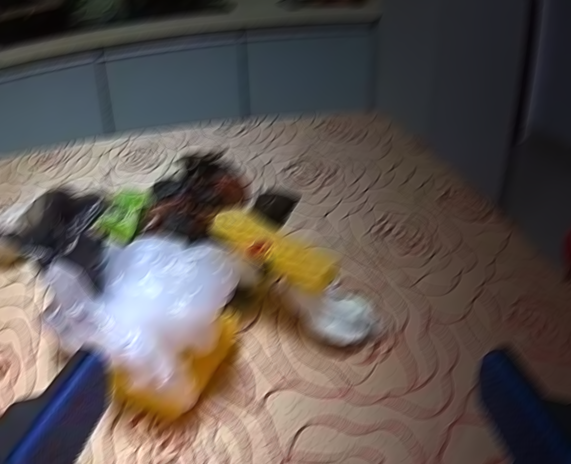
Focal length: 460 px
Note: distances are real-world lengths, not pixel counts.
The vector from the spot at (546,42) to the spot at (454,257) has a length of 239.1cm.
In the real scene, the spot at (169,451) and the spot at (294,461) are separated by 6.8cm, point to point.
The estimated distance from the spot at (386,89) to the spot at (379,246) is 96.2cm.
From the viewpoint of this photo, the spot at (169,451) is 22.3cm away.
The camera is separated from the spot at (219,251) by 27.2cm.
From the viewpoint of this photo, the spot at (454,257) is 36.7cm away.
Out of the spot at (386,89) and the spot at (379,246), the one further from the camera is the spot at (386,89).
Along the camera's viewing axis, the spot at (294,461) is 22.0cm out.
